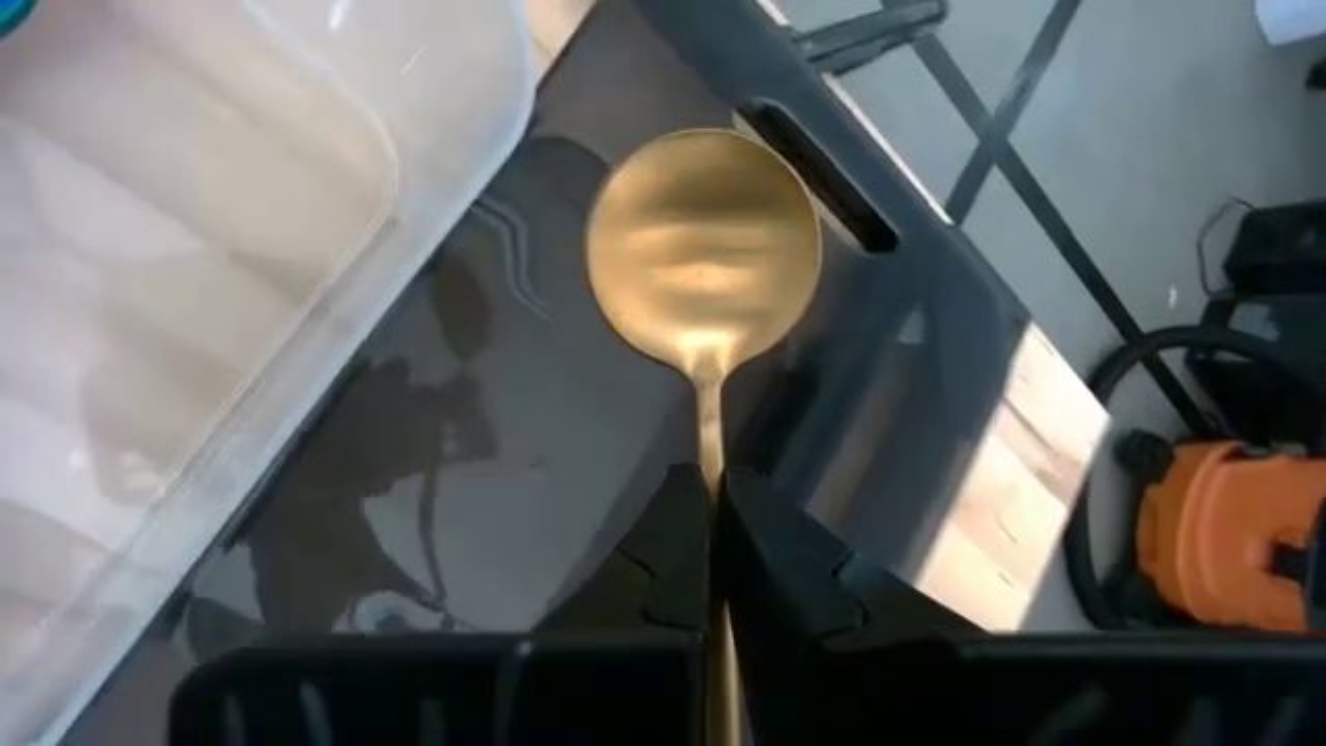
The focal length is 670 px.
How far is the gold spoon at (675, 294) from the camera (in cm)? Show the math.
Physical size ≈ 3.4 cm
Edges: (587, 254), (775, 341)
Size in the image = √((775 - 587)² + (341 - 254)²) = 207 px
Depth = focal length · physical size / size in the image = 670 · 3.4 / 207 = 11.0 cm
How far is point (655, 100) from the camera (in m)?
0.21
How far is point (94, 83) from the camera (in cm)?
14.7
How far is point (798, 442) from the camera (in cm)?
23.2
